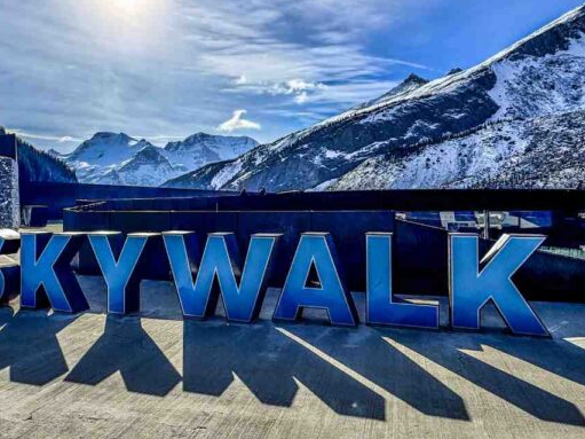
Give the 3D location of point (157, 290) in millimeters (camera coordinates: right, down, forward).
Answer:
(-3617, 1881, 11248)

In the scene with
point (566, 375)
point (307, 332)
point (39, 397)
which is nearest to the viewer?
point (39, 397)

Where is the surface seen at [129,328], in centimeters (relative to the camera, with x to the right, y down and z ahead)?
(-308, 205, 797)

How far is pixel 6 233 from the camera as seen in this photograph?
967 cm

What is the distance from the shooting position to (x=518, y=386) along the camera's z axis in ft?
19.2

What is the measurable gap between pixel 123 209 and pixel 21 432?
13605 millimetres

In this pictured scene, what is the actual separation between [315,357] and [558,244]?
8.44 meters

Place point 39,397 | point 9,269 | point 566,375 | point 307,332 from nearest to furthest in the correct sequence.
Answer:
point 39,397, point 566,375, point 307,332, point 9,269

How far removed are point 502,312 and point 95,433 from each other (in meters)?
6.77

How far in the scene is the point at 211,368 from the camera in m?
6.17

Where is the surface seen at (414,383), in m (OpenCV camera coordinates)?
(1.56, 2.11, 5.85)

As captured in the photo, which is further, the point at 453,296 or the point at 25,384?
the point at 453,296

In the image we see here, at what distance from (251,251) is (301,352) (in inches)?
93.9

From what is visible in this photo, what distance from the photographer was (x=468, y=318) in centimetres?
809

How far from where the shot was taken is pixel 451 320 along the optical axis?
322 inches

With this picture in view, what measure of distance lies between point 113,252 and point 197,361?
400 centimetres

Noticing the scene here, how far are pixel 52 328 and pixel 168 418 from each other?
4492mm

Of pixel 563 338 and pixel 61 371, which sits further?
pixel 563 338

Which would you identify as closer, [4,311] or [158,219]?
[4,311]

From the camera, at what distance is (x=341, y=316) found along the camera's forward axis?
8.19 meters

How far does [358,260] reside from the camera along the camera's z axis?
11279 millimetres

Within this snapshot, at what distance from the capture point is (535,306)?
1048 cm

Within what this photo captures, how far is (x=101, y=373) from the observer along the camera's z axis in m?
5.90
